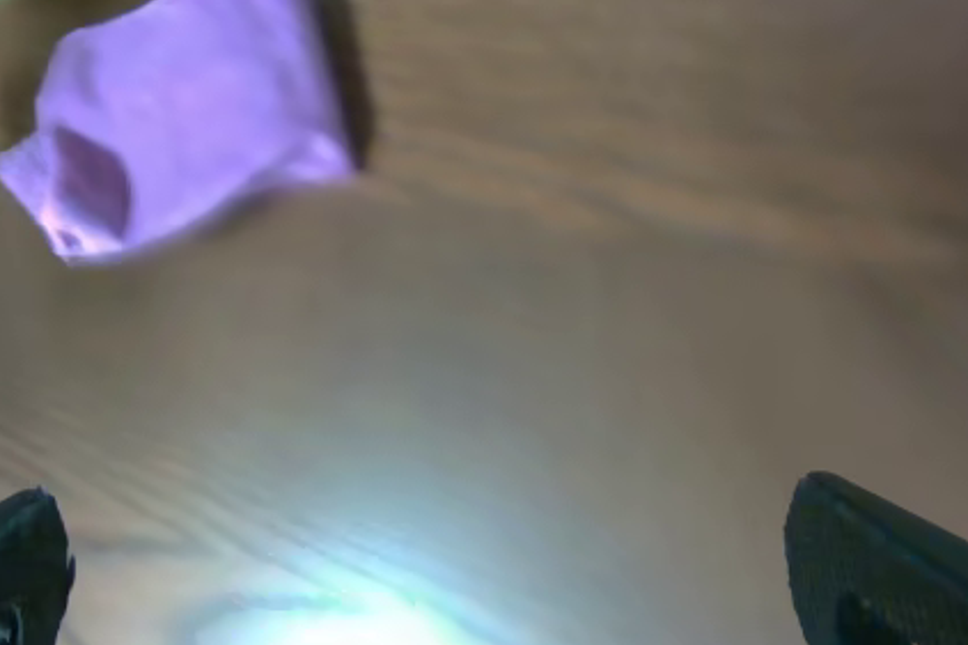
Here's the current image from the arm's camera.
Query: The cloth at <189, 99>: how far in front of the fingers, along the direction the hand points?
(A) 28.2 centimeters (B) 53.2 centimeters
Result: (A) 28.2 centimeters
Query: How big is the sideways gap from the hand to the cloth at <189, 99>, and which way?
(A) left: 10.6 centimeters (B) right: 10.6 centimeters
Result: (A) left: 10.6 centimeters
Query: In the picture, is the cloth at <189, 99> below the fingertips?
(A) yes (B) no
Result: (B) no
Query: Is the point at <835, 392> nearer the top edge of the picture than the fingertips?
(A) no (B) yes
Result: (B) yes
